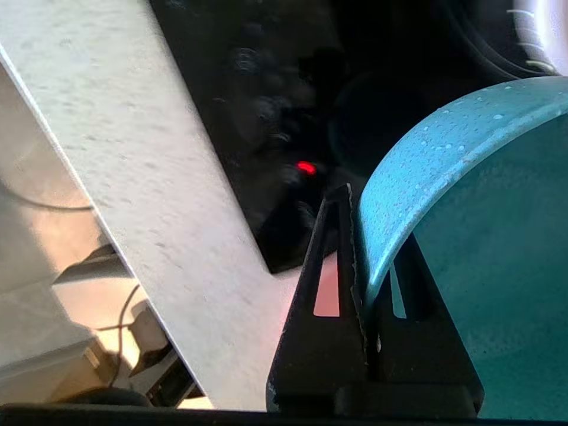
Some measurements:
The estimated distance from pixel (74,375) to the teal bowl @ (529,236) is 141.0 cm.
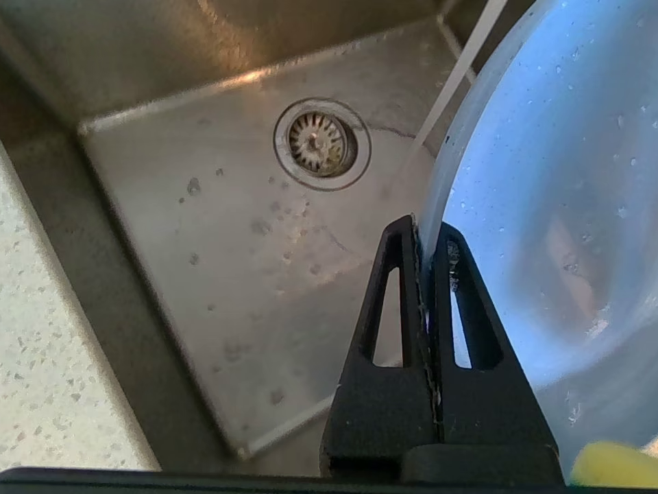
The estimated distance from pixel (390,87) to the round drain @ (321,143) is 13.2 cm.
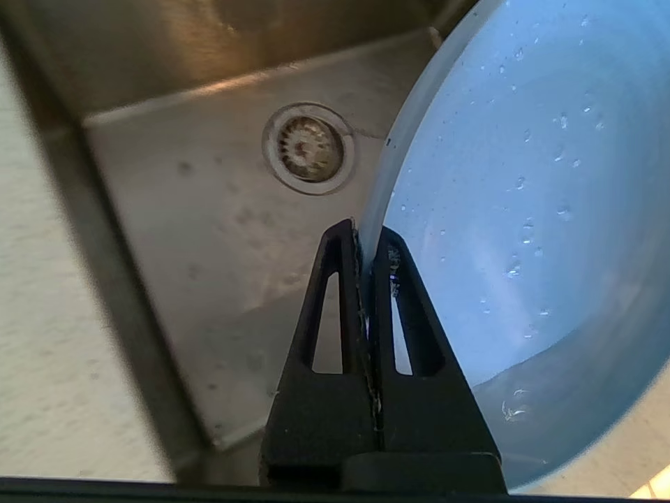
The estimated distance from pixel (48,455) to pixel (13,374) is 4.9 cm.
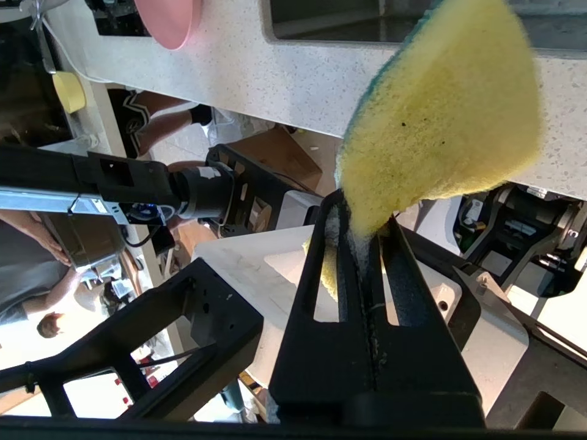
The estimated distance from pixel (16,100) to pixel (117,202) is 99.3 cm.
